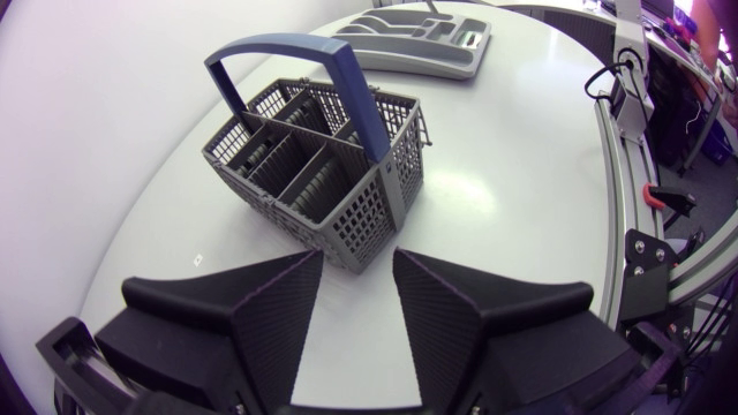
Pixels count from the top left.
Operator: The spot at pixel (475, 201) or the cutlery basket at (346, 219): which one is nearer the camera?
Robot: the cutlery basket at (346, 219)
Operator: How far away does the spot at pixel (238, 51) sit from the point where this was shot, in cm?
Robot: ~18 centimeters
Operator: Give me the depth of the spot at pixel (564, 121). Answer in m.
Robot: ~0.31 meters
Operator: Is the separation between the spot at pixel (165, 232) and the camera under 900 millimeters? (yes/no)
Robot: yes
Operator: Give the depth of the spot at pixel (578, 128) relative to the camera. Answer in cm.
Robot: ~29 centimeters
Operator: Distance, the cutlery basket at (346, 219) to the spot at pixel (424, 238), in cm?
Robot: ~12 centimeters
